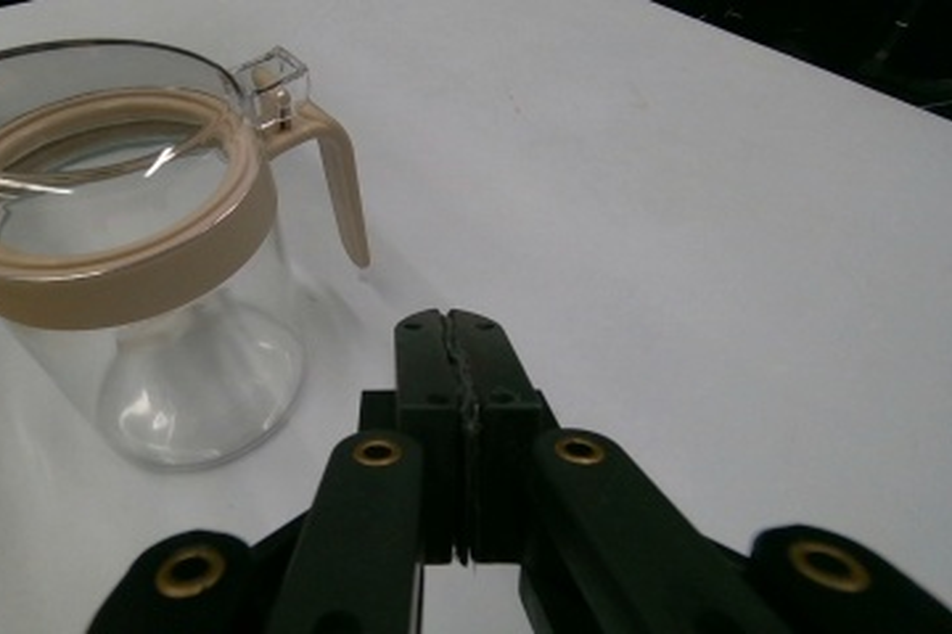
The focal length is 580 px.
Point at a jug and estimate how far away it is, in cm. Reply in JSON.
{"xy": [83, 151], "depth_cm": 16.1}
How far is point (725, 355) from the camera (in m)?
0.216
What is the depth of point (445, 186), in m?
0.282
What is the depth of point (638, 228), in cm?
26.1
